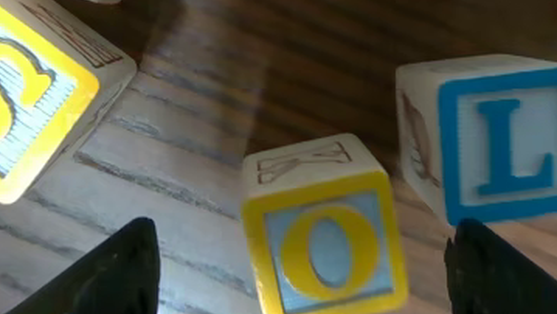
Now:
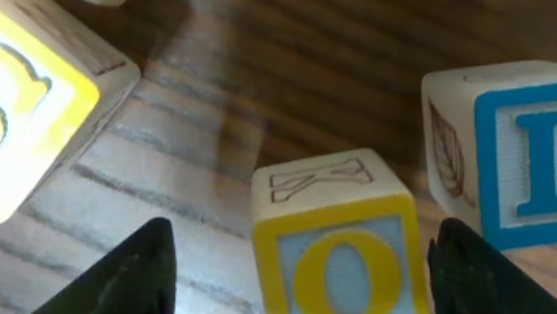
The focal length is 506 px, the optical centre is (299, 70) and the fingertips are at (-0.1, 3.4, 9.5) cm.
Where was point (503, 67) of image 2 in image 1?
[468, 59]
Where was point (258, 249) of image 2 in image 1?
[247, 226]
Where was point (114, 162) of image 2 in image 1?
[113, 150]
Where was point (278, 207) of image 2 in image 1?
[265, 187]
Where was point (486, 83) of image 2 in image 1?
[450, 73]
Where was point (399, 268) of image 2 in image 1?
[377, 239]
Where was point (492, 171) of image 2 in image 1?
[454, 154]
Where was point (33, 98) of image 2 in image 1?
[38, 89]
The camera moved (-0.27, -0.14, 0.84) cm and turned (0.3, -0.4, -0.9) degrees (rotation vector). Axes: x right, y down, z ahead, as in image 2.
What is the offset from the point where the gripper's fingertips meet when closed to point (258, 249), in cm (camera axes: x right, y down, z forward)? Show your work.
Match in image 1: (247, 226)
Lens distortion: small
With the camera's turn undone = (247, 226) rotated by (-0.3, 0.4, 0.9) degrees = (248, 228)
Shift in y = 228 - 249 = -21 px
Pixels from centre = 228 - 70 = 158 px
Depth = (focal length * move down - pixels from centre * move ahead) / shift = (506 * (-0.14) - 158 * 0.84) / (-21) = (-70.84 - 132.72) / (-21) = -203.56 / (-21) = 9.7 cm
Right of the camera = (x - centre x) * depth / focal length = (258 - 299) * 9.7 / 506 = -0.8 cm
Down from the camera = (y - centre y) * depth / focal length = (249 - 70) * 9.7 / 506 = 3.4 cm
Offset = (right, down, depth) - fingertips = (-0.8, 3.4, 9.7) - (-0.1, 3.4, 9.5) = (-0.7, 0.0, 0.2) cm
Between the fingers? yes
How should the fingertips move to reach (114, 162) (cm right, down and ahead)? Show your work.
Match in image 1: (113, 150)
Lens distortion: small
With the camera's turn undone = (113, 150) rotated by (-0.3, 0.4, 0.9) degrees = (116, 150)
Shift in y = 150 - 162 = -12 px
Pixels from centre = 150 - 70 = 80 px
Depth = (focal length * move down - pixels from centre * move ahead) / shift = (506 * (-0.14) - 80 * 0.84) / (-12) = (-70.84 - 67.2) / (-12) = -138.04 / (-12) = 11.5 cm
Right of the camera = (x - centre x) * depth / focal length = (114 - 299) * 11.5 / 506 = -4.2 cm
Down from the camera = (y - centre y) * depth / focal length = (162 - 70) * 11.5 / 506 = 2.1 cm
Offset = (right, down, depth) - fingertips = (-4.2, 2.1, 11.5) - (-0.1, 3.4, 9.5) = (-4.1, -1.3, 2.0) cm
Between the fingers? no
